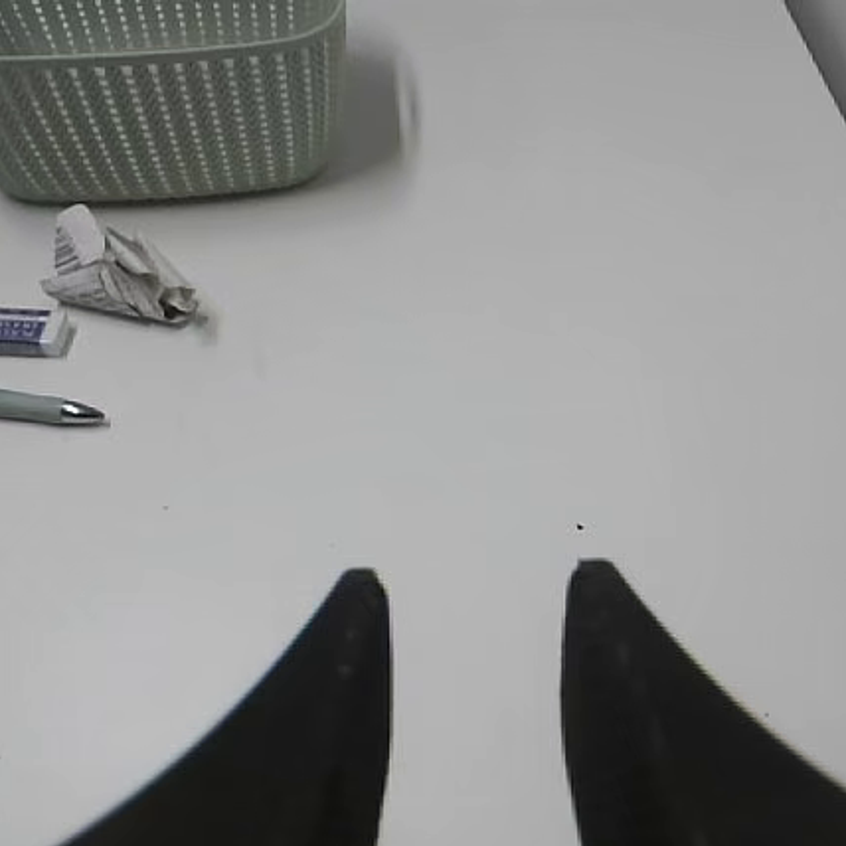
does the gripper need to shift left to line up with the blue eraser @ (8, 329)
Yes
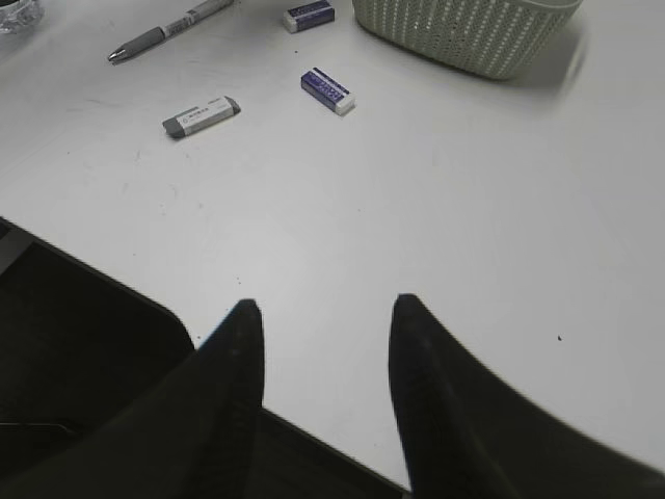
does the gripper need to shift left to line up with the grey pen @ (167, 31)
Yes
